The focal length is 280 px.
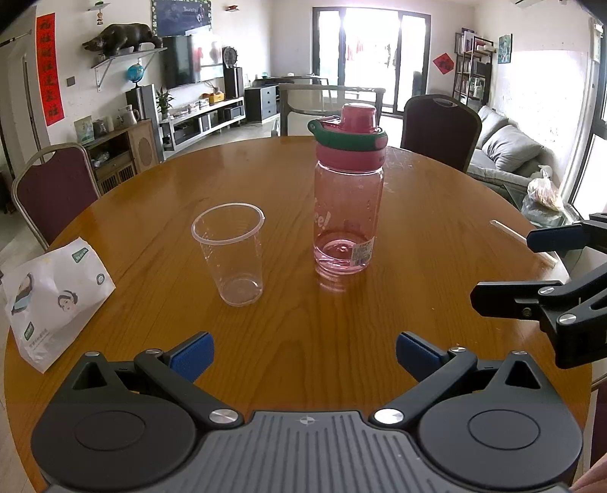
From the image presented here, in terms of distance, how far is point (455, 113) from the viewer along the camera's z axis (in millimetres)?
944

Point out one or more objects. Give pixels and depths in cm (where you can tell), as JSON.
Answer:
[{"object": "round wooden table", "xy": [436, 212], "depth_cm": 42.1}, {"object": "white printed bag", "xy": [49, 288]}, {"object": "pink see-through bottle", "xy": [347, 216]}, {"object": "clear plastic cup", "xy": [233, 254]}]

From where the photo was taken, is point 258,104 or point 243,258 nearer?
point 243,258

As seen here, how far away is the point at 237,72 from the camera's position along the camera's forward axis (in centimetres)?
288.0

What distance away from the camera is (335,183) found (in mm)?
247

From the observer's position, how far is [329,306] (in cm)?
27.9

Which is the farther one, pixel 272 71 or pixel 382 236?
pixel 272 71

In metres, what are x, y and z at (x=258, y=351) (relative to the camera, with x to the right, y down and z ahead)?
(-0.041, 0.073, 0.240)

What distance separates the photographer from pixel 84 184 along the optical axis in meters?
0.818

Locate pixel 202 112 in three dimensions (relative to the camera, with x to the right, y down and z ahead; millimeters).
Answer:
(-1109, -1699, 2568)

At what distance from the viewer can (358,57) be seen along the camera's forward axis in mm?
3210

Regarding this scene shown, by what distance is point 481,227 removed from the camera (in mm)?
390

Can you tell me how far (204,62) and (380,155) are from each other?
136.64 inches

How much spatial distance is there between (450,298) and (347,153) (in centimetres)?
19.0

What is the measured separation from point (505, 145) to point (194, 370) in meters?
2.451

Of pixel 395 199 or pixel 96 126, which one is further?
pixel 96 126

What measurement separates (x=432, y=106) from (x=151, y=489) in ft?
4.434

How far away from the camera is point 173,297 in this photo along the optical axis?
0.287 meters
